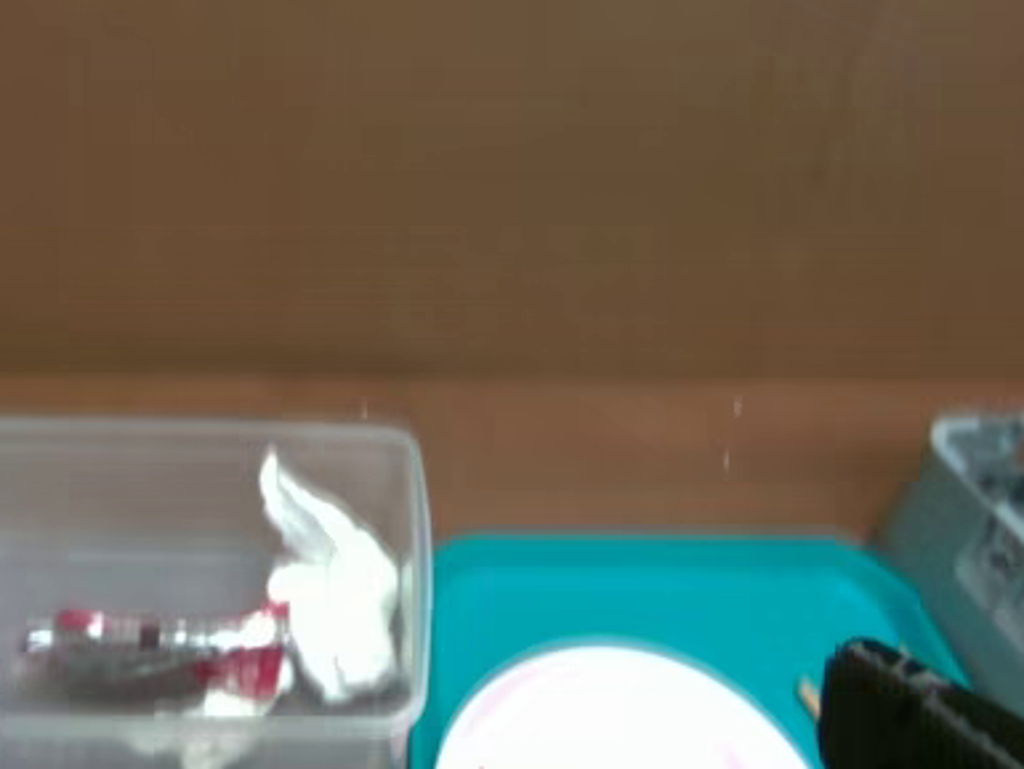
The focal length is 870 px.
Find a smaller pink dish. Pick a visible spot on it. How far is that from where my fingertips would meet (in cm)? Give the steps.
Where the fingertips would meet: pixel (404, 673), depth ≈ 9.5 cm
Smaller pink dish: pixel (607, 746), depth ≈ 40.6 cm
Ahead = object depth − fingertip depth = 40.6 − 9.5 = 31.1 cm
Right of the fingertips ≈ 9.3 cm
Down from the fingertips ≈ 14.5 cm
Distance = √(ahead² + right² + down²) = √(31.1² + 9.3² + 14.5²) = 35.6 cm
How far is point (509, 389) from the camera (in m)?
0.697
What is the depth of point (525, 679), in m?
0.445
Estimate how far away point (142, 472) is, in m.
0.498
